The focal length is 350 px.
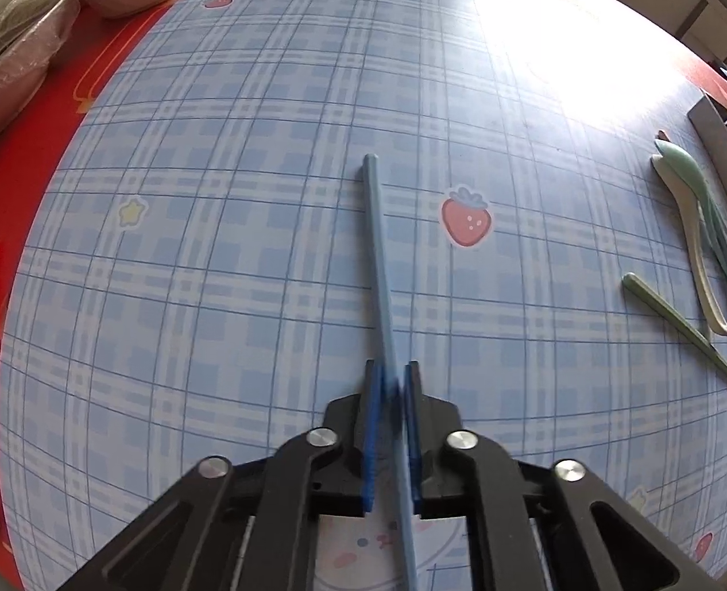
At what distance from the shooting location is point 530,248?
0.501 feet

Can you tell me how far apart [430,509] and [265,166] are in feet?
0.490

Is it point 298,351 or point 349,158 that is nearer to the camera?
point 298,351

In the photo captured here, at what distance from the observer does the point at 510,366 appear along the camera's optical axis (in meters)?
0.136

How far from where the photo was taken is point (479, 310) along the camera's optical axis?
142 mm

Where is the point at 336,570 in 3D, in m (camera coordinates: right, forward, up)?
(-0.013, 0.107, -0.108)

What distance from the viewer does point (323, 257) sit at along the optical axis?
14.3 centimetres

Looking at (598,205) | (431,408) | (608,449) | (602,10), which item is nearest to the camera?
(431,408)

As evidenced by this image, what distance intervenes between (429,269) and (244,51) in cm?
18.0

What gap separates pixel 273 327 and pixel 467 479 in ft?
0.299

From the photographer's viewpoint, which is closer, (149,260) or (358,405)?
(358,405)

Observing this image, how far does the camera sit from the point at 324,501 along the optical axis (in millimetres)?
66

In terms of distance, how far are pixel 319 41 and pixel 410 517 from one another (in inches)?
10.29

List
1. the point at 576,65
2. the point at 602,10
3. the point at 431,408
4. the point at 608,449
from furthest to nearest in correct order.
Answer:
1. the point at 602,10
2. the point at 576,65
3. the point at 608,449
4. the point at 431,408

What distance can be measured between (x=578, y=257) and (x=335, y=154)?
13.1 centimetres

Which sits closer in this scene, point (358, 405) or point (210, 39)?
point (358, 405)

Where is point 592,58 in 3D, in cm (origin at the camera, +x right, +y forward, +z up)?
(20.9, 22.1, 22.0)

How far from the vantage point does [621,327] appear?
14.6 centimetres

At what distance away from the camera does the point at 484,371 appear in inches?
5.31

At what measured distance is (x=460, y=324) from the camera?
0.139 m

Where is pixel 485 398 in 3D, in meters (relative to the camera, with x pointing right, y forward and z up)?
(0.048, 0.132, -0.042)

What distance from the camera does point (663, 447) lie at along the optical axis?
0.128 metres

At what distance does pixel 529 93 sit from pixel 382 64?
99 millimetres
